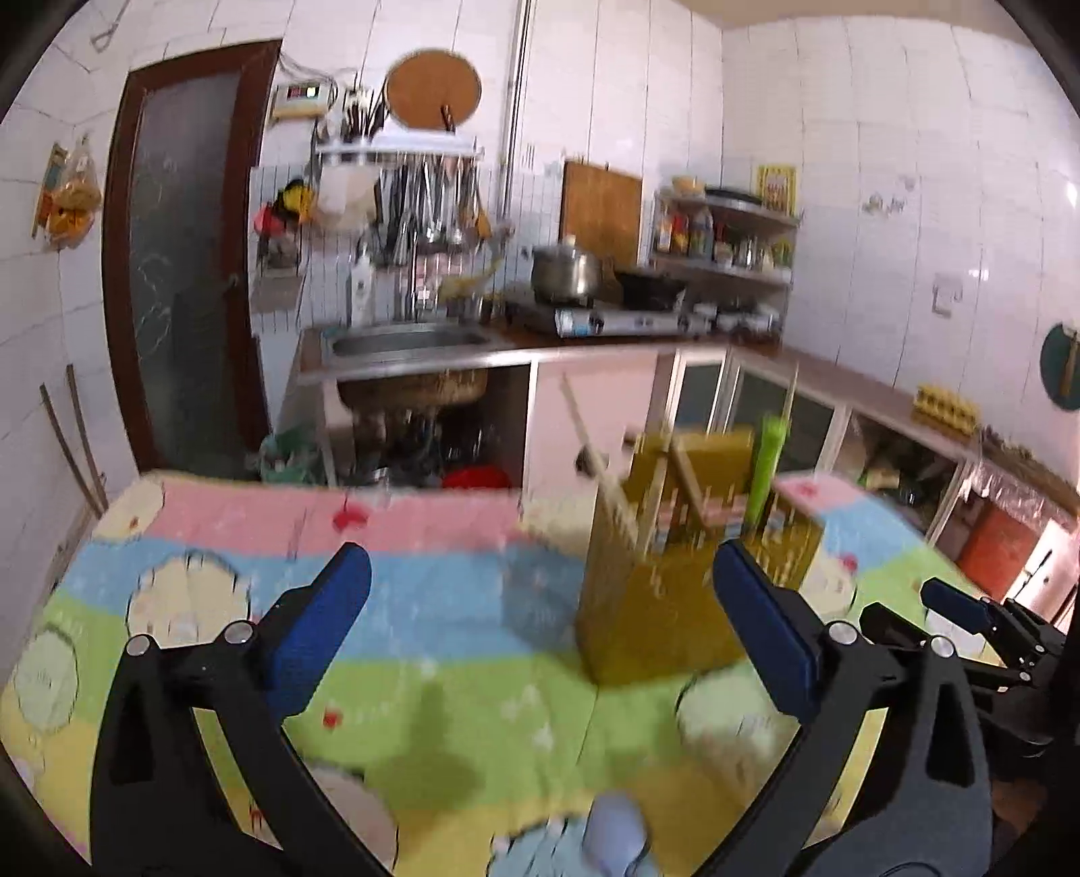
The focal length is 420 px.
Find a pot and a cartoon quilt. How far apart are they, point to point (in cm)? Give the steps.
Pot: at (564, 272), depth ≈ 128.4 cm
Cartoon quilt: at (455, 729), depth ≈ 21.5 cm
Gap in the image plane ≈ 71.6 cm
Depth gap = 128.4 - 21.5 = 106.9 cm
Distance = √(gap in the image plane² + depth gap²) = √(71.6² + 106.9²) = 128.7 cm
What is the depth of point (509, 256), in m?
1.535
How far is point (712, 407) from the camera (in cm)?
165.9
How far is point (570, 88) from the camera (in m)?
1.346
